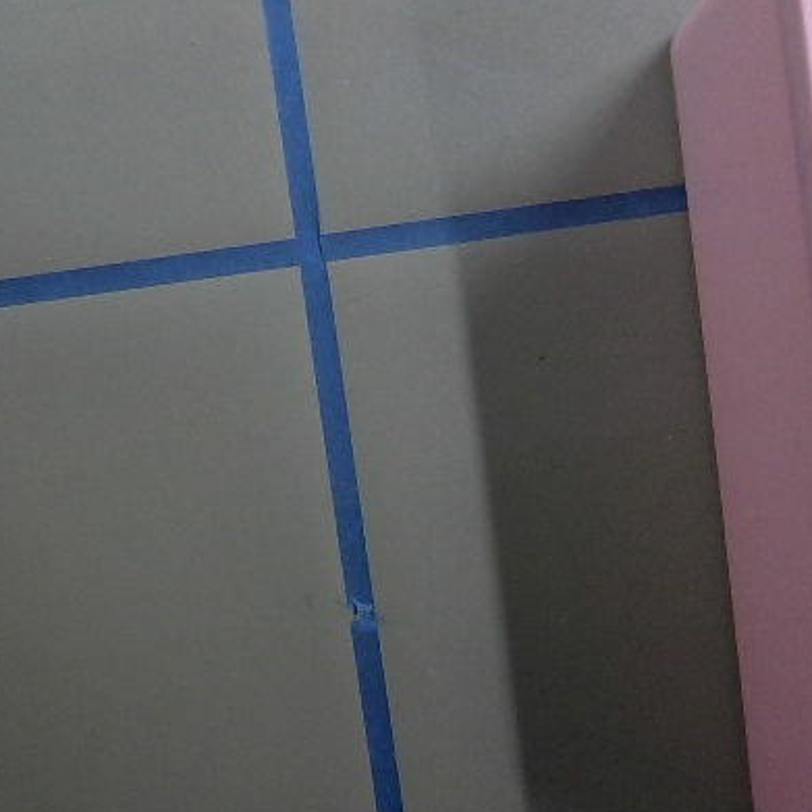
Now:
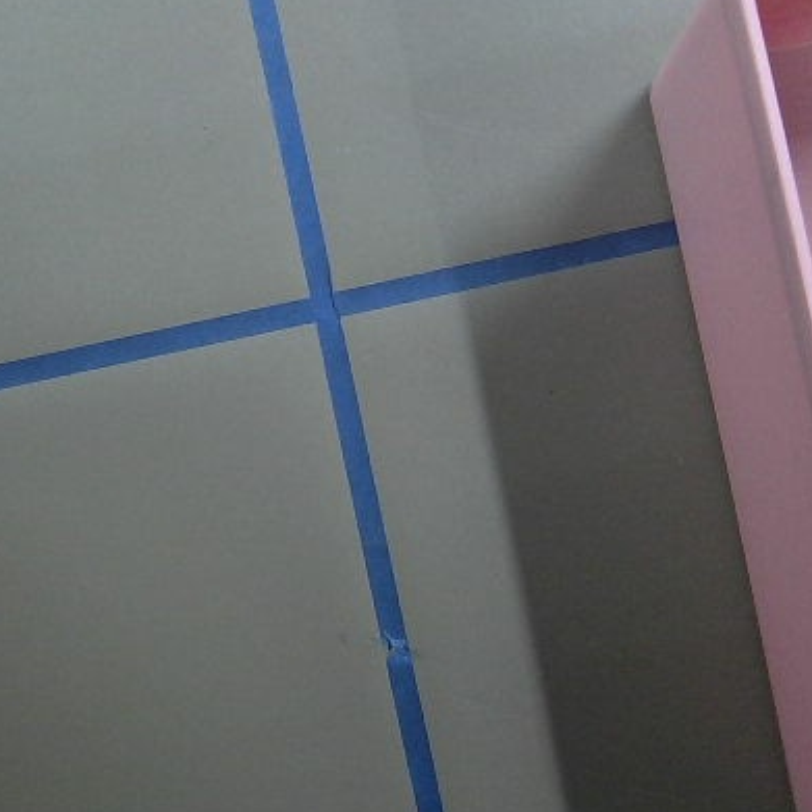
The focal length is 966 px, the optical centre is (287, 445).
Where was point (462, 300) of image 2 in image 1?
[456, 253]
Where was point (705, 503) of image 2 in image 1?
[689, 482]
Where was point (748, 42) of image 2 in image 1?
out of view
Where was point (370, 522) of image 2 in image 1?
[344, 481]
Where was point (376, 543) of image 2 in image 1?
[349, 503]
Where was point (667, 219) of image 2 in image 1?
[677, 183]
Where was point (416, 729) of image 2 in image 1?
[377, 697]
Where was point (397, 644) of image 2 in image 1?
[364, 609]
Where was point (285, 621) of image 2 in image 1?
[248, 580]
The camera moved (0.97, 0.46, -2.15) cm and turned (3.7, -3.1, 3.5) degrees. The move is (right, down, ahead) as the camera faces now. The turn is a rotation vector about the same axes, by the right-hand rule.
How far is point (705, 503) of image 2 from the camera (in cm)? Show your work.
Match in image 1: (689, 482)
Lens distortion: small
Without the rotation = (689, 482) rotated by (-3.7, 3.1, -3.5) degrees = (757, 519)
Parallax in x = 757 - 705 = 52 px
Pixels from centre = 757 - 287 = 470 px
Depth = (focal length × move right - pixels from centre × move ahead) / parallax = (966 × 0.97 - 470 × (-2.15)) / 52 = (937.02 - (-1010.5)) / 52 = 1947.52 / 52 = 37.5 cm
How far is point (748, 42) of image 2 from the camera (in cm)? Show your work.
Match in image 1: out of view, so can't triangulate
Depth by eye ≈ 27.3 cm
